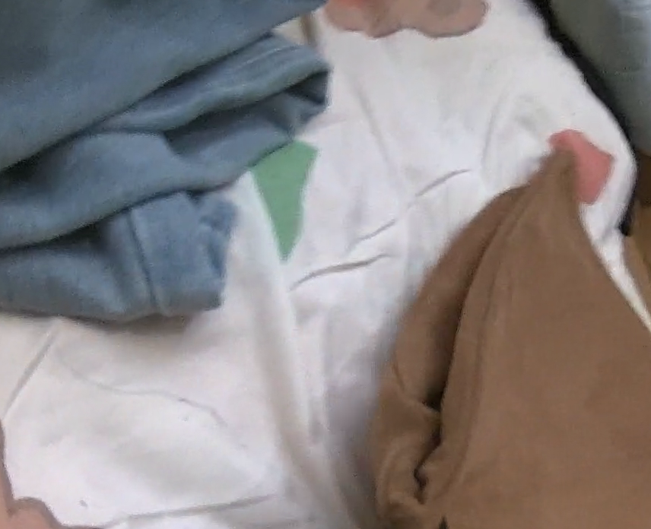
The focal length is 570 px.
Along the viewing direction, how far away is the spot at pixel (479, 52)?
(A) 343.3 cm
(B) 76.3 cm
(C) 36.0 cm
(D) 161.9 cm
C
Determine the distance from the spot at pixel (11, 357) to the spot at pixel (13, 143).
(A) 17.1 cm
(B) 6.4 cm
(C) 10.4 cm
B
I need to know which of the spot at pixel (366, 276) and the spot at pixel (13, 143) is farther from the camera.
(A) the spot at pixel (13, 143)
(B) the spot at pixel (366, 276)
B
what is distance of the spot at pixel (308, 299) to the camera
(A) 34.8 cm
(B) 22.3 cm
B
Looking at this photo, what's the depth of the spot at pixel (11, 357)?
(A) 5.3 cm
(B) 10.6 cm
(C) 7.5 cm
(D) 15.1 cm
D
